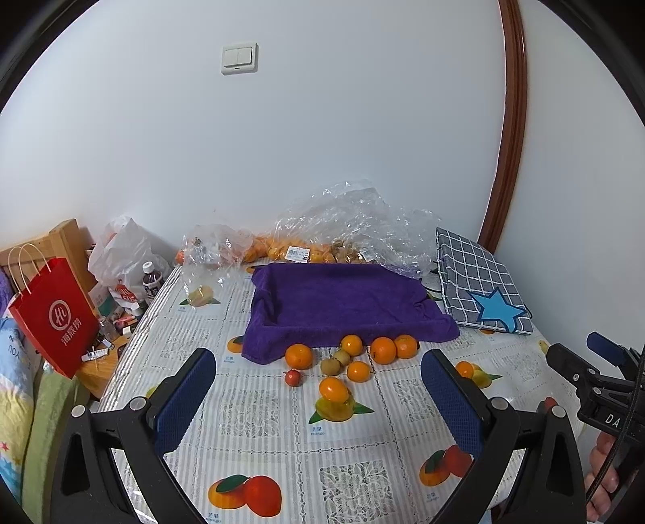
> How much distance separates the camera from the small red fruit at pixel column 292, row 377?
32.2cm
> How much is the width of the large orange at pixel column 298, row 355?
4.1cm
> I want to know how far the purple towel at pixel column 312, row 304 is from the camera.
48.3cm
